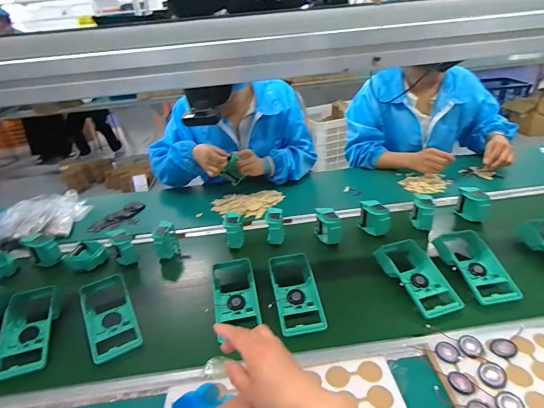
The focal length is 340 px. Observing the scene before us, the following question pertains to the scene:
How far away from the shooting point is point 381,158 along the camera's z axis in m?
1.220

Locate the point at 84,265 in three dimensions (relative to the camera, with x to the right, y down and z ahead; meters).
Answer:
(-0.451, 0.149, 0.827)

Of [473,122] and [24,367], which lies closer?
[24,367]

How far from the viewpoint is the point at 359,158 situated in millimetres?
1264

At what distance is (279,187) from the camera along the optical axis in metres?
1.196

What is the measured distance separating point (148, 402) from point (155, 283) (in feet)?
1.000

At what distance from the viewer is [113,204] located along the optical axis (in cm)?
121.7

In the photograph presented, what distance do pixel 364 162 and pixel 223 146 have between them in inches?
20.11

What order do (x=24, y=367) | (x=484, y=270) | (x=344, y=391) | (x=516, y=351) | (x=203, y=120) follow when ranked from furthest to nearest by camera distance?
1. (x=203, y=120)
2. (x=484, y=270)
3. (x=24, y=367)
4. (x=516, y=351)
5. (x=344, y=391)

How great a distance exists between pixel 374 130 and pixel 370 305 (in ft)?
2.517

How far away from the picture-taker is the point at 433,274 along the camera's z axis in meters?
0.684

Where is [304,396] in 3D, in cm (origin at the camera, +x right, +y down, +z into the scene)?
(3.2, 19.0, 33.4)

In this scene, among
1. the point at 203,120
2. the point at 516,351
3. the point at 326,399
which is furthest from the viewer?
the point at 203,120

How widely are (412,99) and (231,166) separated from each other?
2.230ft

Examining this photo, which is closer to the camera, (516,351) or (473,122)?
(516,351)

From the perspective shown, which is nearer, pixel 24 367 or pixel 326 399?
pixel 326 399

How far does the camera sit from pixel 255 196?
1.093 meters

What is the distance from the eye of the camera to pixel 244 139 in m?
1.142

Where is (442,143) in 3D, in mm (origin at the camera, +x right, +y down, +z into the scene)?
(610, -216, 1232)

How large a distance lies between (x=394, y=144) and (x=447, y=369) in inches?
34.81

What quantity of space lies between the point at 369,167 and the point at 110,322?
95.9 cm

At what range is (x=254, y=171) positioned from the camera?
1.092 m

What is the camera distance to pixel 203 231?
926mm
